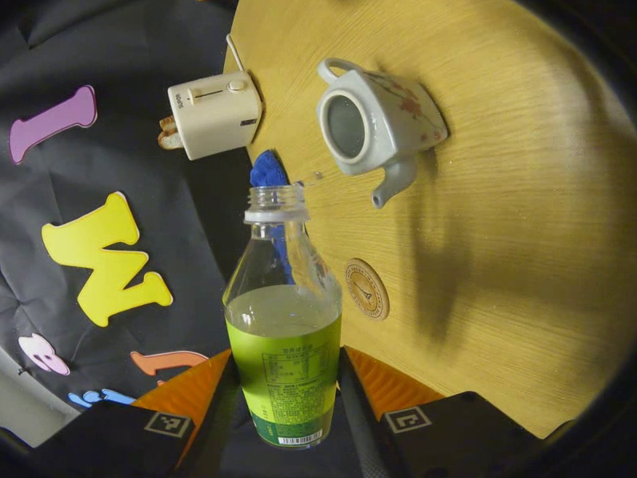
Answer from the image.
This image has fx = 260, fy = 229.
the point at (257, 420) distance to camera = 11 cm
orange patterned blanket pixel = can't see any orange patterned blanket
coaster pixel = (366, 290)
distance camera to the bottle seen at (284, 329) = 9 cm
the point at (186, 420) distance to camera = 6 cm
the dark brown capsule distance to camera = no dark brown capsule in view
